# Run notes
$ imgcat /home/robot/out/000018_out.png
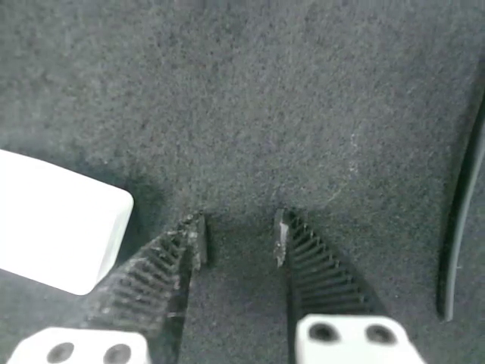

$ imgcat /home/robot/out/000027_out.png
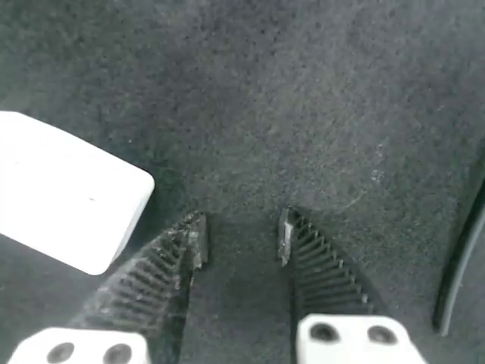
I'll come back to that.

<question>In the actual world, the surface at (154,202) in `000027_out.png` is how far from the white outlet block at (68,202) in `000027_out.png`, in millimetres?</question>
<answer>28 mm</answer>
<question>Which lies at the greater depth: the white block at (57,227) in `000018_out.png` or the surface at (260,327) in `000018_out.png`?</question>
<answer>The surface at (260,327) in `000018_out.png`</answer>
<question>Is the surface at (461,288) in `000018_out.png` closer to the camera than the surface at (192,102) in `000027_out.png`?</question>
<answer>No</answer>
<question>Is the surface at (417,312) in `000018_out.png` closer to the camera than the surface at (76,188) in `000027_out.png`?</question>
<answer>No</answer>
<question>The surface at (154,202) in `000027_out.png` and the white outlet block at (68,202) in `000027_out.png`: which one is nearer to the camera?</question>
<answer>The white outlet block at (68,202) in `000027_out.png`</answer>
